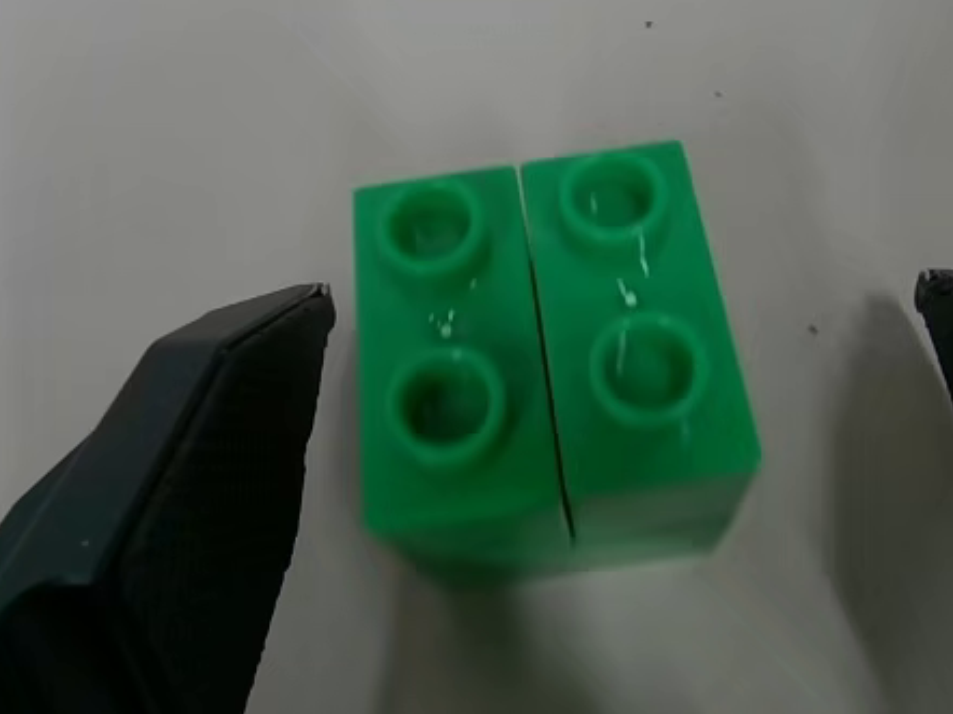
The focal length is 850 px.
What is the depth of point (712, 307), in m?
0.08
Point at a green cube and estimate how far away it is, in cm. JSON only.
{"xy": [460, 456], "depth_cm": 7.4}
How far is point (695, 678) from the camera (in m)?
0.09
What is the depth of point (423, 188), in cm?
8.8
